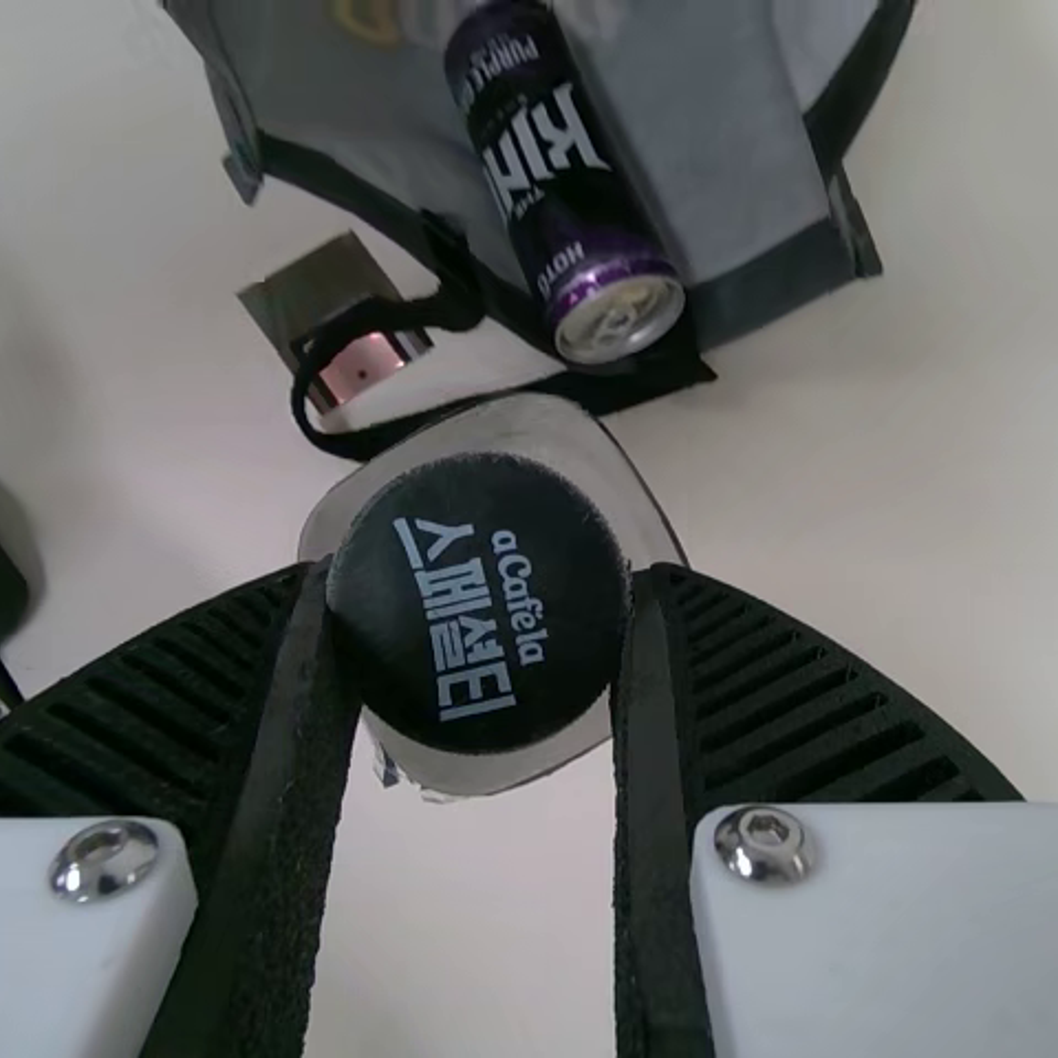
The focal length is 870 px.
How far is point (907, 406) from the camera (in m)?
0.39
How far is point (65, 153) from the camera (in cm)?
39.2
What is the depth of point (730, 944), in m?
0.06
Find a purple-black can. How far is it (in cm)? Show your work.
Position in the image: (607, 287)
Endpoints: (500, 205), (608, 156)
Size in the image = sqrt((608 - 500)^2 + (205 - 156)^2) = 119 px
True size: about 4.6 cm
Distance from the camera = focal length * true size / size in the image = 870 * 4.6 / 119 = 33.6 cm
